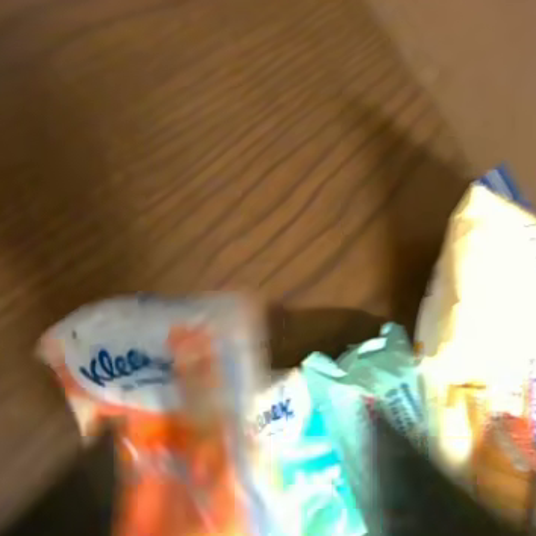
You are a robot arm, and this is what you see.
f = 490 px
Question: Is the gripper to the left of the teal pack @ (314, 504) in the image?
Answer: yep

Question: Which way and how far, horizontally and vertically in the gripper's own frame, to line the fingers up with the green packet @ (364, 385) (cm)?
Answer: right 5.5 cm and down 5.7 cm

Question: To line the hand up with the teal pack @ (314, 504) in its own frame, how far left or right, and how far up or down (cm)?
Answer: right 3.2 cm and down 9.2 cm

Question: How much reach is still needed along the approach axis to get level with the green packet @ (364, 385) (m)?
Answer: roughly 0.094 m

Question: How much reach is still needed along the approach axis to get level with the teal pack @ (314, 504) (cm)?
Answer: roughly 6.4 cm

